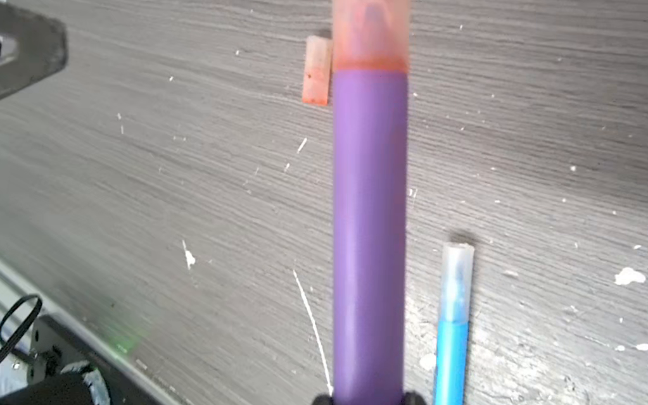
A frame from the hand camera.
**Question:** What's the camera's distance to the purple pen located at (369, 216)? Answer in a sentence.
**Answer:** The depth is 8.1 centimetres.

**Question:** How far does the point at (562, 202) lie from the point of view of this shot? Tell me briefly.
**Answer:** Roughly 18.7 centimetres.

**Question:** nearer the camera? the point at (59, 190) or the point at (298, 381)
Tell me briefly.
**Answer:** the point at (298, 381)

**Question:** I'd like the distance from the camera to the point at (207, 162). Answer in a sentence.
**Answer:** It's 32.5 centimetres away.

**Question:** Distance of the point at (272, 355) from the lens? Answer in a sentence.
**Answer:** That's 30.0 centimetres.

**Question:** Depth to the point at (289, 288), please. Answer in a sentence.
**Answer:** It's roughly 28.8 centimetres from the lens.

